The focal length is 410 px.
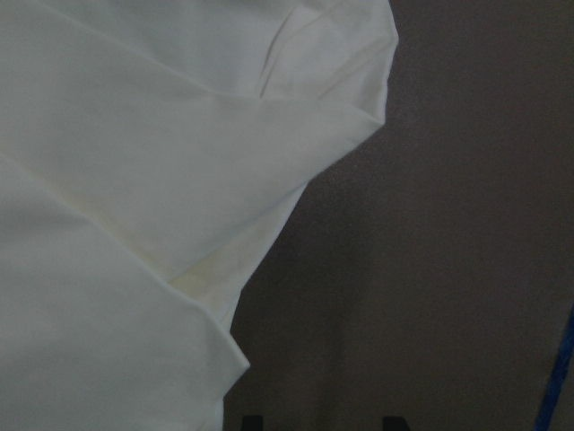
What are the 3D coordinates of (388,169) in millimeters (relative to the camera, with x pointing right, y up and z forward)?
(52, 23, 215)

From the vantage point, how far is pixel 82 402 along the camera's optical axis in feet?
0.51

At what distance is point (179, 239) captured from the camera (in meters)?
0.16

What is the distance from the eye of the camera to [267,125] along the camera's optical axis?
0.17 metres

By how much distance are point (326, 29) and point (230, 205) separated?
0.11 metres

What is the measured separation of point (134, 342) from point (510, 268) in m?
0.20

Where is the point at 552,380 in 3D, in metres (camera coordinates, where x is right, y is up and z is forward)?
(0.150, -0.094, 0.235)

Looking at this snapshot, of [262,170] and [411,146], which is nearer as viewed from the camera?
[262,170]

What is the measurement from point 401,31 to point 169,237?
0.17 m

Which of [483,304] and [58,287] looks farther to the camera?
[483,304]

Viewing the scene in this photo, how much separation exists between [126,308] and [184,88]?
0.10 m

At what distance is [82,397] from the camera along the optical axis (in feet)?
0.51

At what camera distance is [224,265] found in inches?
6.63

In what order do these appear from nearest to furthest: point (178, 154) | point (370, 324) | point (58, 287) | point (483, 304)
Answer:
point (58, 287) < point (178, 154) < point (370, 324) < point (483, 304)

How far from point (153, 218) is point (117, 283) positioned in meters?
0.03

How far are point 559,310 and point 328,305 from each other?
0.479ft

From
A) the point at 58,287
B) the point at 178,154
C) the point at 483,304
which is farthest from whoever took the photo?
the point at 483,304

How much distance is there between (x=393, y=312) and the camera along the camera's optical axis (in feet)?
0.68

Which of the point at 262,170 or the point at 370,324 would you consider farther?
the point at 370,324

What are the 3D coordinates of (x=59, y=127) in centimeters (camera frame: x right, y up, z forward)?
(-9.1, 3.5, 16.6)

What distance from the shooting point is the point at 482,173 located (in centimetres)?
23.3

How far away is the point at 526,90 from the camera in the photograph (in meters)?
0.25

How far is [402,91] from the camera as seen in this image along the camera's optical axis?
222 mm
